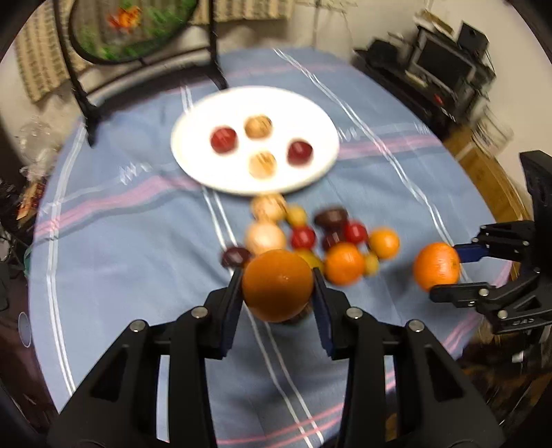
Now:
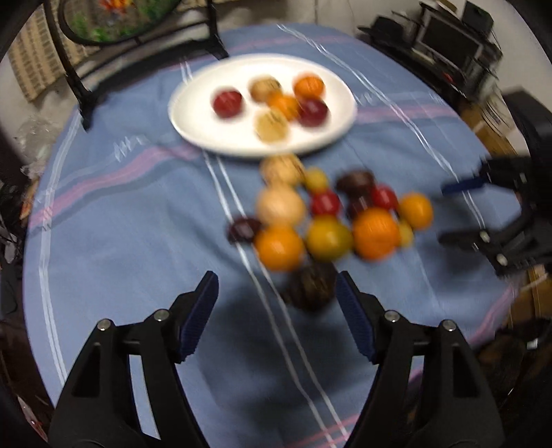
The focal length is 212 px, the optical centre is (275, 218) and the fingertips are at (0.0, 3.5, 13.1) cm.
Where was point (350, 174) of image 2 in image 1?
[327, 211]
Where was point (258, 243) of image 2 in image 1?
[246, 268]
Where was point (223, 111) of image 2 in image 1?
[219, 147]
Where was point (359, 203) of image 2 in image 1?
[332, 237]
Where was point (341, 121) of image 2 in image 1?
[323, 161]
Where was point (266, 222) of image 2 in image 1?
[253, 251]
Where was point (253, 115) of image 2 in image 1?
[246, 155]
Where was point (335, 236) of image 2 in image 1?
[309, 265]
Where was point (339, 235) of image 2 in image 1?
[313, 263]
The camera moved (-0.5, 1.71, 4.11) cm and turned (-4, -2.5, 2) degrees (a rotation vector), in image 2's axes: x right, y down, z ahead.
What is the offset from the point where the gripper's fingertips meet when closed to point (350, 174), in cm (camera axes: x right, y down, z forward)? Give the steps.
Match in image 1: (327, 211)
Lens distortion: too large to triangulate
Depth by eye: about 19.5 cm
Right of the camera: about 7.2 cm
Down from the camera: about -4.3 cm
Offset = (right, down, depth) - fingertips = (7.2, -4.3, 19.5) - (0.0, 3.5, 13.1) = (7.2, -7.8, 6.4) cm
Is that point where the fingertips would close? no
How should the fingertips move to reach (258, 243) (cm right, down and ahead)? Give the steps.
Match in image 1: (246, 268)
Lens distortion: too large to triangulate
Depth by eye: about 16.9 cm
Right of the camera = (x - centre x) * depth / focal length = (258 - 275) * 16.9 / 212 = -1.4 cm
Down from the camera = (y - centre y) * depth / focal length = (243 - 218) * 16.9 / 212 = 2.0 cm
Offset = (right, down, depth) - fingertips = (-1.4, 2.0, 16.9) - (0.0, 3.5, 13.1) = (-1.4, -1.5, 3.8) cm
Is that point where the fingertips would close? no
